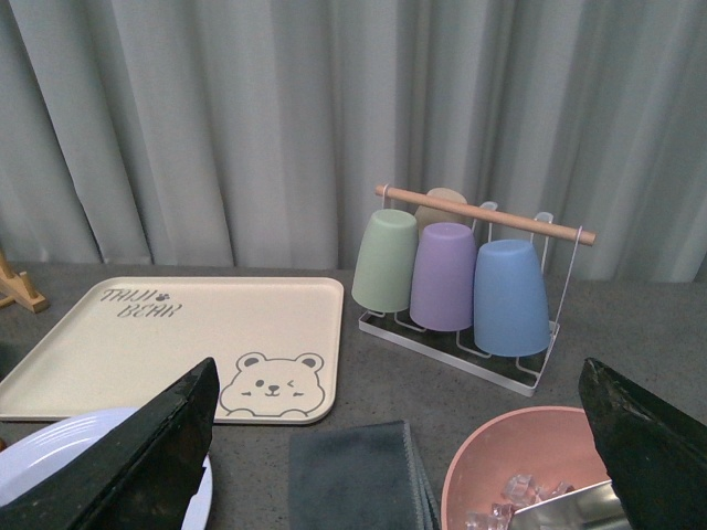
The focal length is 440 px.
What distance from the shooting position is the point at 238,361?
1.742 ft

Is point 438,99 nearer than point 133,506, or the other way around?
point 133,506

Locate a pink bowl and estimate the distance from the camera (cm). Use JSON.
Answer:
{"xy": [518, 468], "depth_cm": 34.6}

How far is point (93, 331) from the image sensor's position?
0.591 meters

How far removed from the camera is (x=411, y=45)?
57.4 centimetres

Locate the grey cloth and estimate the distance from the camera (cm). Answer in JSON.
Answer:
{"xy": [354, 479], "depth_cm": 38.0}

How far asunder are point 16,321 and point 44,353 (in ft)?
0.370

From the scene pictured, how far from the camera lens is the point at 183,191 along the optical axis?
0.654 m

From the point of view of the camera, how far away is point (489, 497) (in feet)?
1.092

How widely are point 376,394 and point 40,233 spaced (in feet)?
2.017

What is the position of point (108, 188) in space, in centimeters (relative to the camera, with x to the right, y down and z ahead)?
(-37.2, -12.5, 66.2)

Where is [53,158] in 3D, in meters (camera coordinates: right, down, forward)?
(-0.445, -0.166, 0.645)

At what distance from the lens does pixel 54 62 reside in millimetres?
558

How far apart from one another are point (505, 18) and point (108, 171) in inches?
23.43

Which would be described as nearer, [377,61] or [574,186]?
[377,61]

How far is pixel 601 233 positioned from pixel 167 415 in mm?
728

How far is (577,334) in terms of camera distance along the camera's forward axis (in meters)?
0.572

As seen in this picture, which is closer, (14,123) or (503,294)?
(503,294)

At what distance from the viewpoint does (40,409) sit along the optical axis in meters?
0.473
